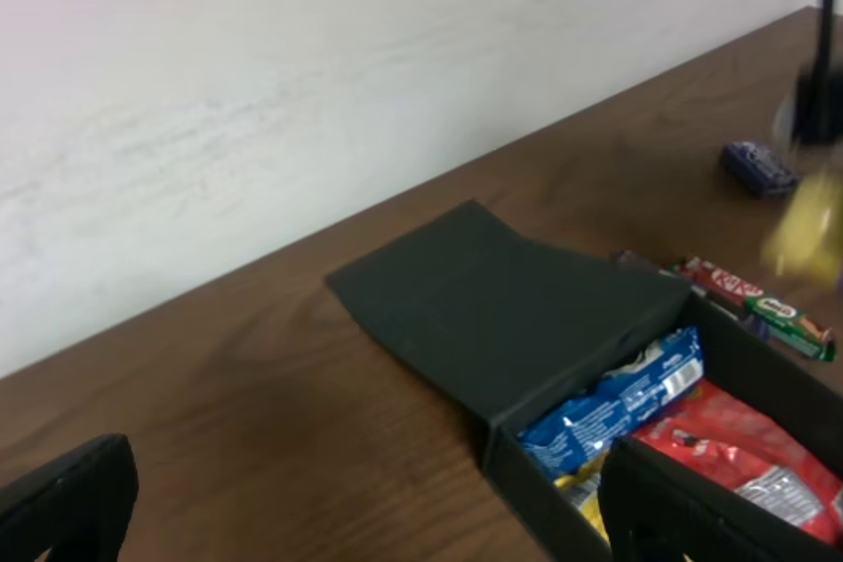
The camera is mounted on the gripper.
my fingertips and the lid @ 495,309: how far apart (cm)? Digits only. 36.6
What's the distance to the blue packet @ 575,431 from the camera position (cm)? Digits only. 35.0
The blue packet @ 575,431, relative to the gripper: left side or right side? right
